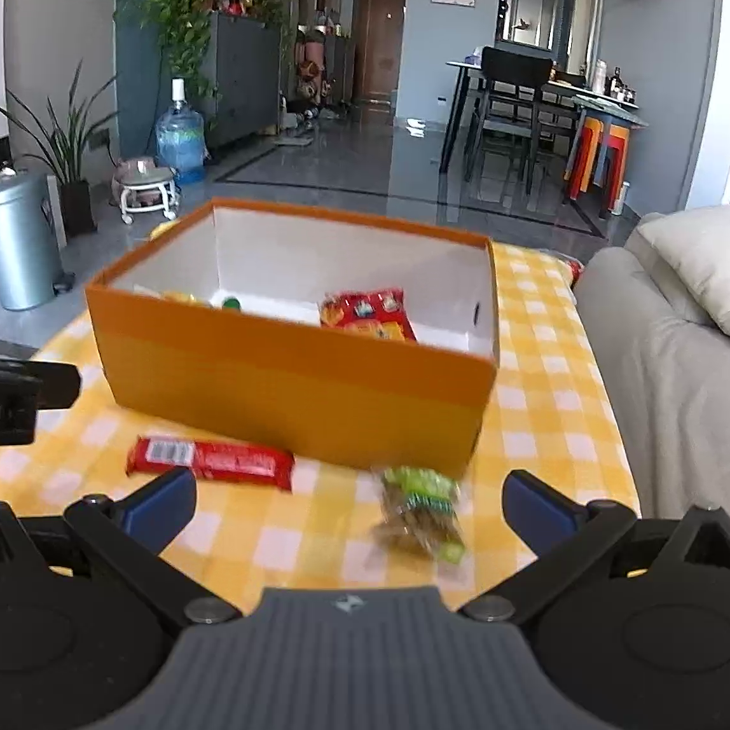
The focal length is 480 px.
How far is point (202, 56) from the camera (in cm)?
226.4
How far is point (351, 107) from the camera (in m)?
5.042
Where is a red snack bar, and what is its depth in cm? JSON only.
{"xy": [208, 458], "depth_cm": 32.5}
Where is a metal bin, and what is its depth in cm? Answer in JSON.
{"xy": [17, 240], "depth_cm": 113.2}
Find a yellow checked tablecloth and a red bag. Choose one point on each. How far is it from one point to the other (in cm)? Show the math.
Yellow checked tablecloth: pixel (542, 376), depth ≈ 45.4 cm
Red bag: pixel (368, 314), depth ≈ 42.4 cm
Offset across the image ≈ 18.6 cm
Depth offset = 45.4 - 42.4 = 3.0 cm
Straight-line distance = √(offset across the image² + depth offset²) = √(18.6² + 3.0²) = 18.8 cm
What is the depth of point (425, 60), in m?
4.073
